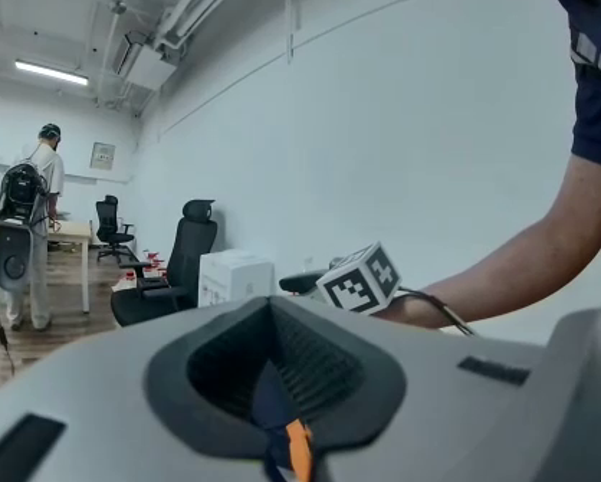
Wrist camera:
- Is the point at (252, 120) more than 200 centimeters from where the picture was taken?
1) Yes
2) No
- 2
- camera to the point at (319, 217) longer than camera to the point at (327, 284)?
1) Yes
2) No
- 1
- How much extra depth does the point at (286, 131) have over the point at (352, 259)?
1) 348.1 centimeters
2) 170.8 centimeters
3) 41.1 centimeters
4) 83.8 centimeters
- 4
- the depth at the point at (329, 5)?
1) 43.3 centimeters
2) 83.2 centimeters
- 2
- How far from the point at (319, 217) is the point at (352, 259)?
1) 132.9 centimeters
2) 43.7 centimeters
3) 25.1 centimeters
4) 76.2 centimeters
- 4
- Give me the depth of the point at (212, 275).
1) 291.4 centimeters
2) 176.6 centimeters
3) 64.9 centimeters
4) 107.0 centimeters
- 4
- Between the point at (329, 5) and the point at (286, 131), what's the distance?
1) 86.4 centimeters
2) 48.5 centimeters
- 1
